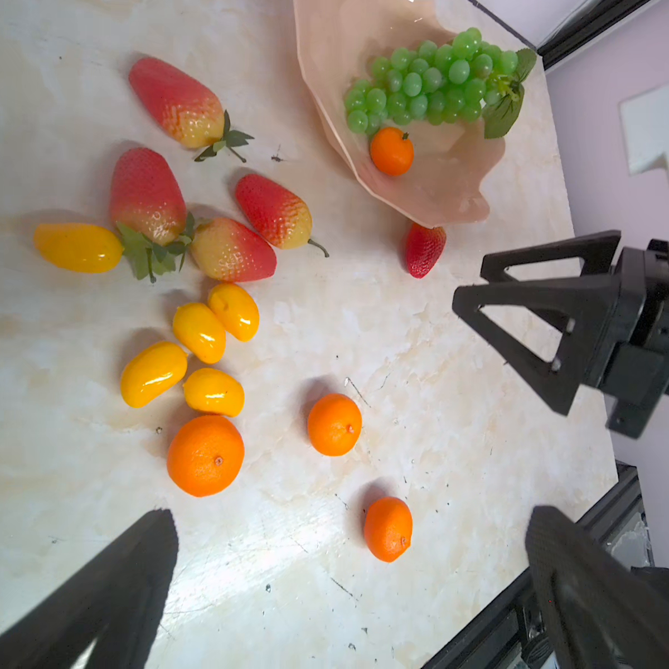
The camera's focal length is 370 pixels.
<question>How far apart are the fingertips and the small strawberry located at (233, 254) (centimeters)? Answer in a sentence.</question>
<answer>Measured at the fingertips, my distance to the small strawberry located at (233, 254) is 18.1cm.</answer>
<question>How far into the scene is the fruit bowl located at (348, 31), counting from the camera (centimeters)? Answer in a sentence.</question>
<answer>By my estimate, the fruit bowl located at (348, 31) is 34.7cm from the camera.</answer>
<question>left/right + up/down from the gripper axis to the fruit bowl located at (348, 31)
Give it in centimeters. Answer in a sentence.</question>
<answer>For a straight-on approach to the fruit bowl located at (348, 31), shift the end effector 0.3cm right and 15.6cm up.</answer>
